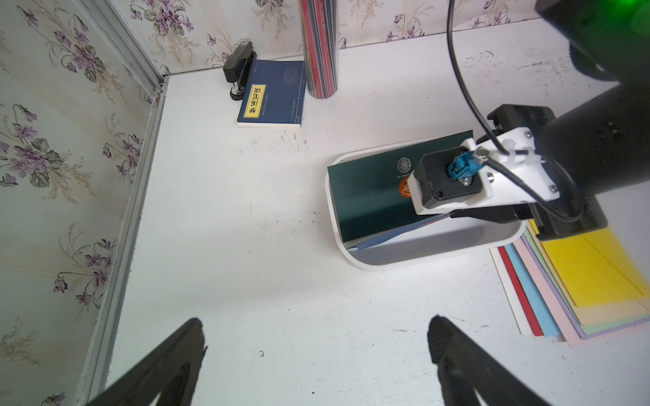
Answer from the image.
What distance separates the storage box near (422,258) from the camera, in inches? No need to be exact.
12 inches.

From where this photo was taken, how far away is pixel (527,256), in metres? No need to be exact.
0.32 metres.

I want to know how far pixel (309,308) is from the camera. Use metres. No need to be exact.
0.31 metres.

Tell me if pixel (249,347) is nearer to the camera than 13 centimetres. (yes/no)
No.

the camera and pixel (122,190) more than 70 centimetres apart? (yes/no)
No.

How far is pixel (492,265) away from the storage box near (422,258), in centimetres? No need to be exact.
11 centimetres.

